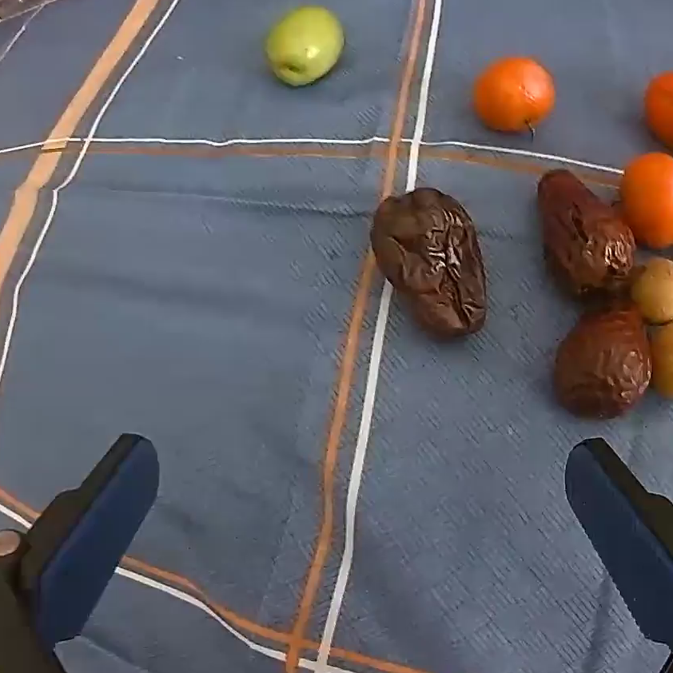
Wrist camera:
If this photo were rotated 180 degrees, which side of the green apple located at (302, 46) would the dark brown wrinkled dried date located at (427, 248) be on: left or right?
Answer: Left.
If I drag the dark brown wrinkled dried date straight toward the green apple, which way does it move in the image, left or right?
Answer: Left.
